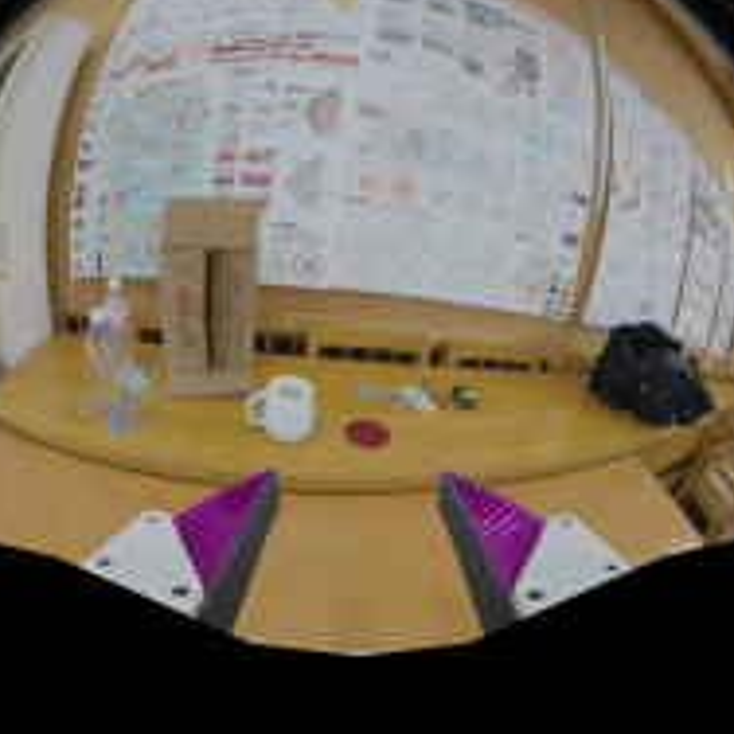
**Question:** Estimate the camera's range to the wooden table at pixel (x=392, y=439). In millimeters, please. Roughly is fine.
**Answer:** 672 mm

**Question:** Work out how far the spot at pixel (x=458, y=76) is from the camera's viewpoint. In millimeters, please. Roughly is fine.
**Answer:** 659 mm

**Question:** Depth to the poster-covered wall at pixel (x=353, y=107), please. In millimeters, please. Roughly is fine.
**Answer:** 682 mm

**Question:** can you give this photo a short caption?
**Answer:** robot gripper facing a cluttered wooden desk

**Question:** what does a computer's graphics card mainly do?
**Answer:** it handles drawing images and video for the screen.

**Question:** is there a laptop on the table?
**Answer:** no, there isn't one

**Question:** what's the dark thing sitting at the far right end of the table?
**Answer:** it looks like a black bag.

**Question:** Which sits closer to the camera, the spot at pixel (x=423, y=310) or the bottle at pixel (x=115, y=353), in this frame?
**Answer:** the bottle at pixel (x=115, y=353)

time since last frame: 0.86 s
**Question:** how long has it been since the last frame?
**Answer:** it's been 0.86 s since the last frame.

